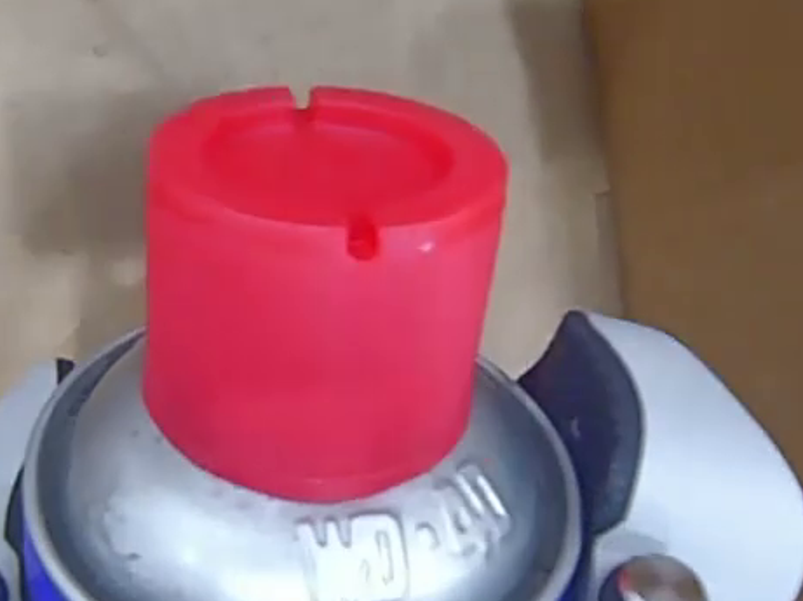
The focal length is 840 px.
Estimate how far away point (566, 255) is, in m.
0.212
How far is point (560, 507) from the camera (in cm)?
8.7
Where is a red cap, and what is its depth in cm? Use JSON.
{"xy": [316, 288], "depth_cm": 6.4}
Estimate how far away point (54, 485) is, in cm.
8.7
